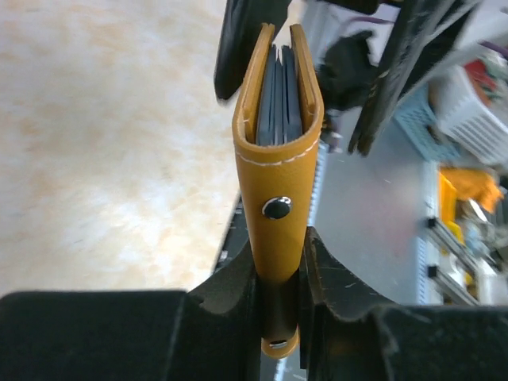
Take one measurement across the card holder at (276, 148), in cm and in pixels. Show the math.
Real size ≈ 1.7 cm
Opposite edges: (239, 186), (310, 193)
Size in the image = √((310 − 239)² + (193 − 186)²) = 71 px
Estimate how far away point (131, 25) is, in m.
0.37
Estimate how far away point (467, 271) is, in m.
0.93
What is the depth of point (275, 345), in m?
0.12
